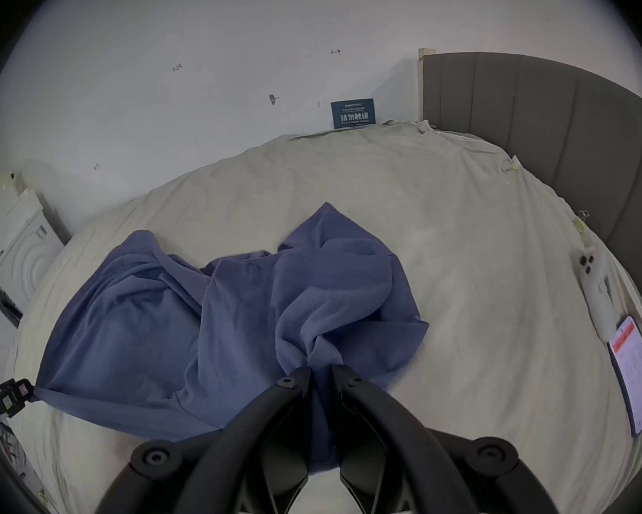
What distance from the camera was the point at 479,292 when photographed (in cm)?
18.7

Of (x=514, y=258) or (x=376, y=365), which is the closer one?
(x=376, y=365)

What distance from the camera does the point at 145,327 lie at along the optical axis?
0.22 meters

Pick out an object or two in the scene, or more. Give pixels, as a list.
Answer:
- grey headboard (580, 142)
- phone (594, 292)

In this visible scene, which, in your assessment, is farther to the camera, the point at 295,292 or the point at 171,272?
the point at 171,272

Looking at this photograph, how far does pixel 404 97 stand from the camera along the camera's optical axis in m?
0.74

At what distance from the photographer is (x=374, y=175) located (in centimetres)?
38.1

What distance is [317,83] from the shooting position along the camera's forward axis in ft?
2.29

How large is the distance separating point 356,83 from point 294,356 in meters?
0.97

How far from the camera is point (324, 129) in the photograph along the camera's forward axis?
83.0cm

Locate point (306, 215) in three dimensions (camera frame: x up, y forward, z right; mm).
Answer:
(62, 326, -21)

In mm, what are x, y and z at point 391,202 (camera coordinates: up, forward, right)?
(83, 314, 104)

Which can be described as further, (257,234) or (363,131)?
(363,131)

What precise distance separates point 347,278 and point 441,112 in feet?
2.47

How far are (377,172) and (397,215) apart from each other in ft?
0.49

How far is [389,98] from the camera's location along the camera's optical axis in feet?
2.46

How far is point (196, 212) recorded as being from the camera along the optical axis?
16.82 inches
